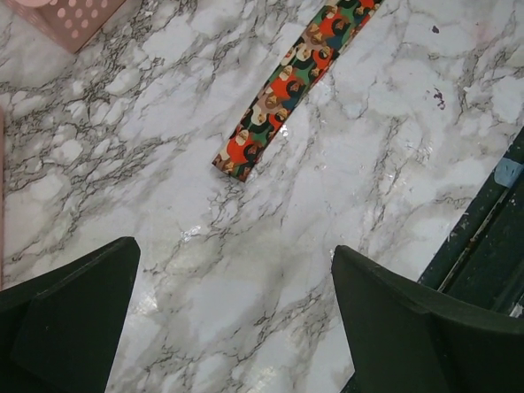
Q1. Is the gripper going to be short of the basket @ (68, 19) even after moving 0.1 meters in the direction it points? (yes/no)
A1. yes

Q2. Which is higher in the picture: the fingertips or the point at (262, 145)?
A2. the point at (262, 145)

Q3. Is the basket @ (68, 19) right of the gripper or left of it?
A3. left

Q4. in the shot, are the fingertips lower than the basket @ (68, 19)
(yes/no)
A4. yes

